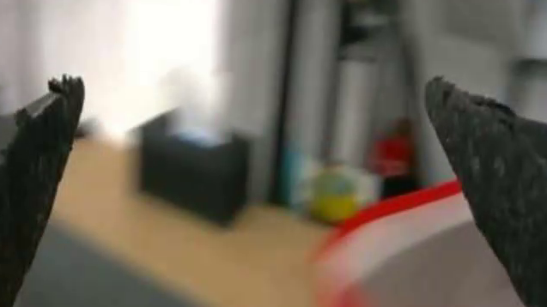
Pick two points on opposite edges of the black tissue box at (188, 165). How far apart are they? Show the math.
Real size ≈ 19.9 cm
Edges: (140, 149), (246, 185)
Size in pixels = √((246 − 140)² + (185 − 149)²) = 112 px
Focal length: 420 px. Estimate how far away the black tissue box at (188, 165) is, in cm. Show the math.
Depth = focal length × real size ÷ size in pixels = 420 × 19.9 ÷ 112 = 74.6 cm
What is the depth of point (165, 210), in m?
0.757
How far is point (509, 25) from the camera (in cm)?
144.5
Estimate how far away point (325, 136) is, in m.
1.456
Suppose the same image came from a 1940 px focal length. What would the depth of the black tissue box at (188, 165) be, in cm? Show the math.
Depth = focal length × real size ÷ size in pixels = 1940 × 19.9 ÷ 112 = 344.7 cm
